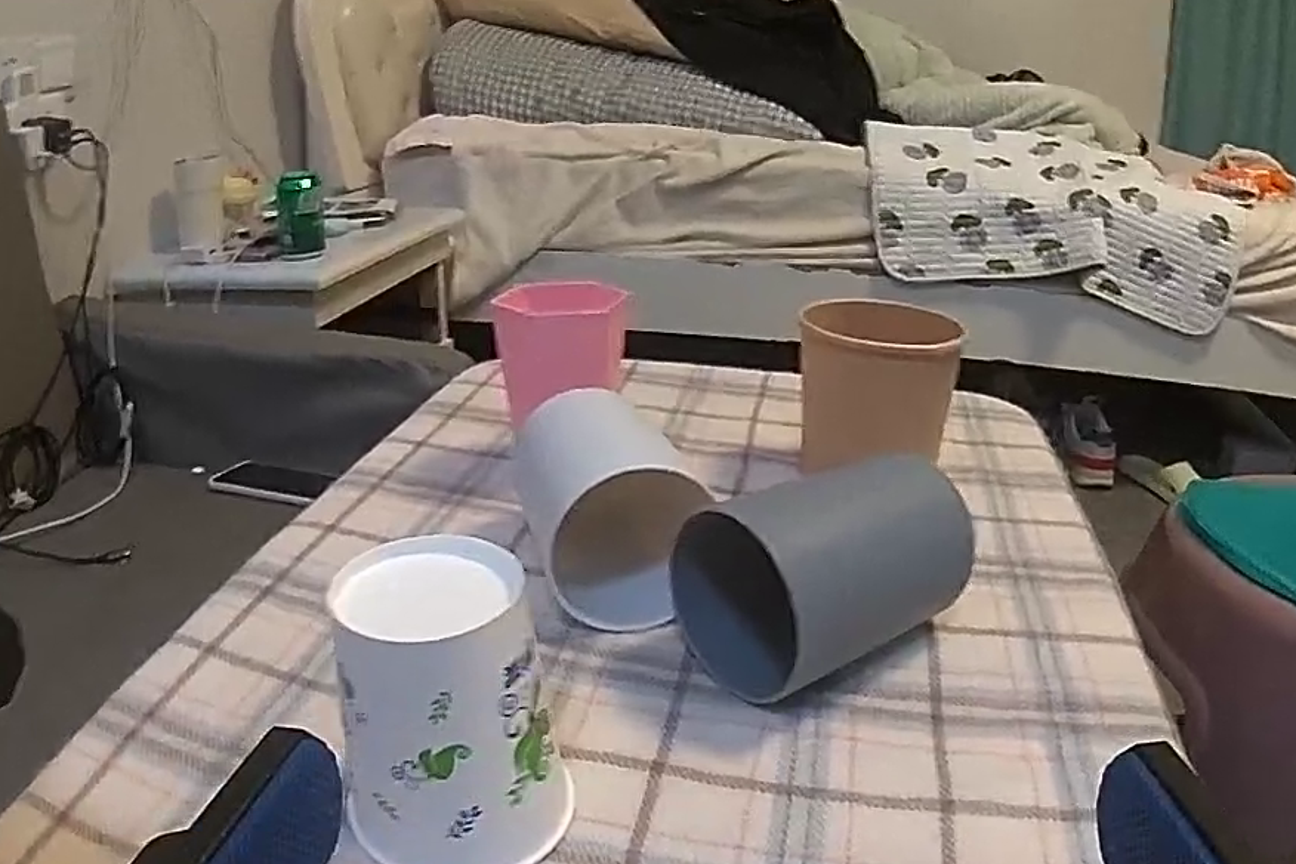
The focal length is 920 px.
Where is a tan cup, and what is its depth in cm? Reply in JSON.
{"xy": [876, 383], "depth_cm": 43.9}
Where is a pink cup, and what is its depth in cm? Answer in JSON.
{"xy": [562, 346], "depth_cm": 43.6}
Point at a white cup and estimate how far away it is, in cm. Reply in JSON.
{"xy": [610, 517], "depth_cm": 34.2}
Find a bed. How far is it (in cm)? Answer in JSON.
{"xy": [675, 198], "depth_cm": 151.2}
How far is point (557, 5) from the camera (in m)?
1.694
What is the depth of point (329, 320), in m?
1.124
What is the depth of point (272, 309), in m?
1.070
